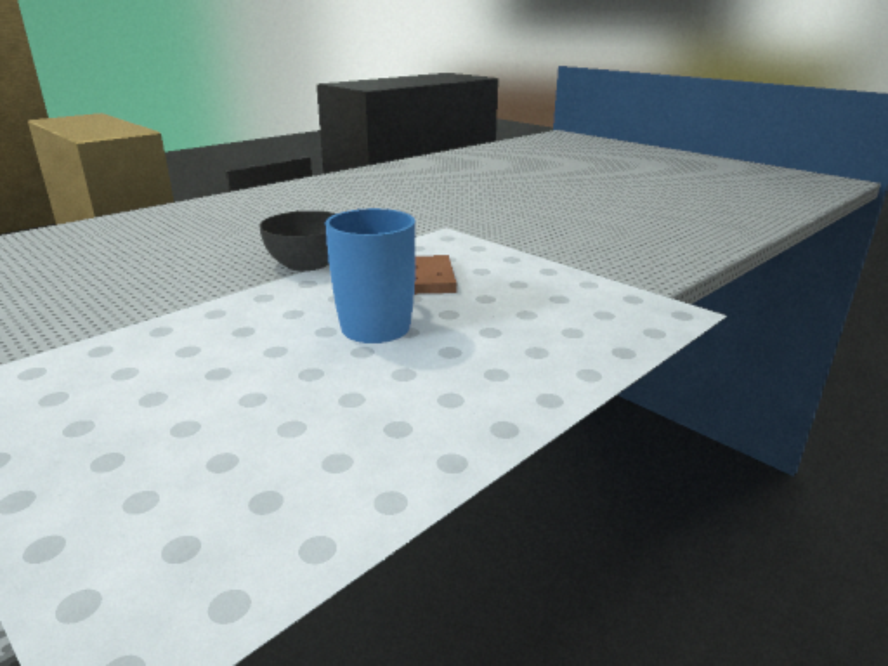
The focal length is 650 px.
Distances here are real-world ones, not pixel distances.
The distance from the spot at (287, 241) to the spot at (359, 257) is 21.1 cm.
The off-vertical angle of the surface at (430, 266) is 90 deg.
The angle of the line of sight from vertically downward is 63 deg.
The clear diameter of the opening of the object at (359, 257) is 7.8 cm.
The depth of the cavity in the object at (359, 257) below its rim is 10.9 cm.
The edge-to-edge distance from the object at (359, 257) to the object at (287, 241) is 10.1 cm.
